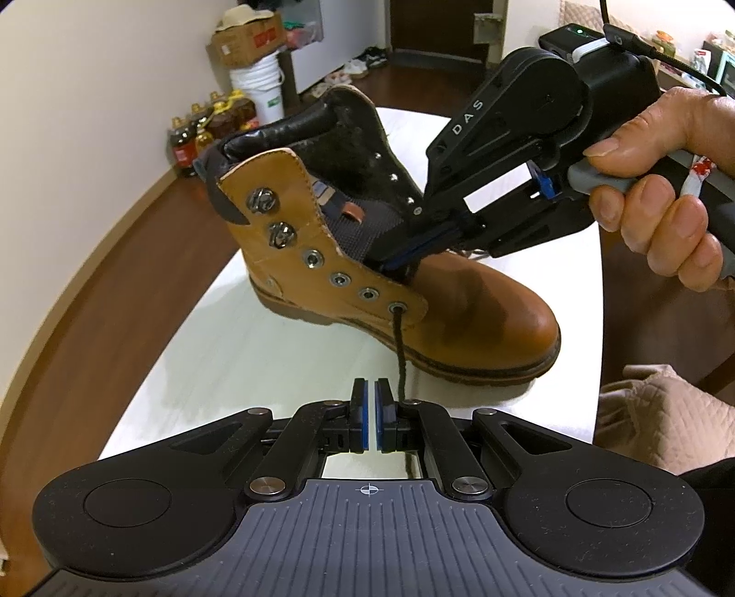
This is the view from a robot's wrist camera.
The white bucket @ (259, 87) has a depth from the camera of 1622 millimetres.
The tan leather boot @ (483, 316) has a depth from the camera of 237 millimetres.
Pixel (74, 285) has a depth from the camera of 1181 millimetres.
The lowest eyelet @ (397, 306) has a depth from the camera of 204 millimetres.
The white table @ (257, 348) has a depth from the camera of 308 millimetres.
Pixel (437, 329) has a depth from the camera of 238 millimetres.
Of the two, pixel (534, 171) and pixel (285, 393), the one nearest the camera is pixel (534, 171).
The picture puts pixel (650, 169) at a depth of 113 millimetres.
